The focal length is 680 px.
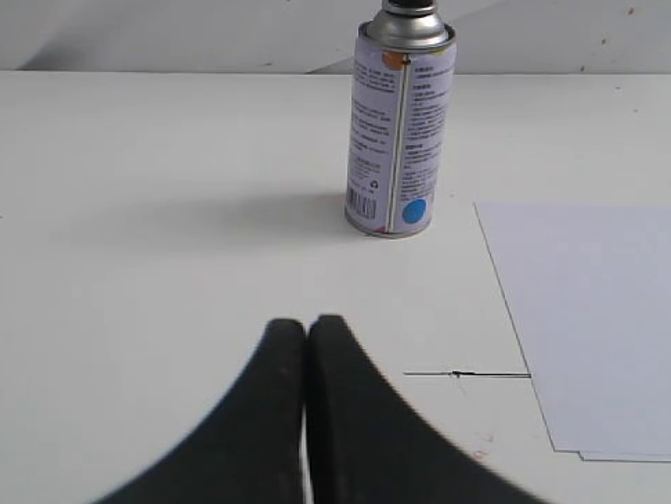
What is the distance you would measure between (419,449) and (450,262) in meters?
0.363

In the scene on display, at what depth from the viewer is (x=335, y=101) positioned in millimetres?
622

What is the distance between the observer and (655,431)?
1.111 ft

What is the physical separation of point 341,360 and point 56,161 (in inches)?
18.74

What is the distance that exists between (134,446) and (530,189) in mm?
334

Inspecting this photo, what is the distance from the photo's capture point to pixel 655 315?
40.5 centimetres

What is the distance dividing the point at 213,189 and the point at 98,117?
16.2 cm

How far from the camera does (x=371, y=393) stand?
0.094 meters

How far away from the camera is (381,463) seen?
7.5cm

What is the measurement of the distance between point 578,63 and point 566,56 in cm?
1.5

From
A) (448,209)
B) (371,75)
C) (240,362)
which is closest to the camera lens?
(240,362)

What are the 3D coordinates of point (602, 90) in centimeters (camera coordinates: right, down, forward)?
(25.2, -15.3, 65.5)

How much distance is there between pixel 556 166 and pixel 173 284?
31.1 centimetres

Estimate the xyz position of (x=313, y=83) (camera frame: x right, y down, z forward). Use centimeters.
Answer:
(-2.1, -16.3, 65.2)

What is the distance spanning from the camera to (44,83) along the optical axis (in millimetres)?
633

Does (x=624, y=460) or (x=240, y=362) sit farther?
(x=240, y=362)

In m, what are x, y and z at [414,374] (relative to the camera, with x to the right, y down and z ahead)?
(0.041, 0.063, 0.360)

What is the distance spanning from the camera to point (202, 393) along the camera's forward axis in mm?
343

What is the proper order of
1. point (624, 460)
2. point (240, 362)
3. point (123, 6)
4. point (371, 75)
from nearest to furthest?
point (624, 460) → point (240, 362) → point (371, 75) → point (123, 6)

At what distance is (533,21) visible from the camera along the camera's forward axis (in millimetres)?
651

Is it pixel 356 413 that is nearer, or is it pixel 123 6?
pixel 356 413

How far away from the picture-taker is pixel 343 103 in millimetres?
620

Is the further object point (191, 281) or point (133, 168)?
point (133, 168)
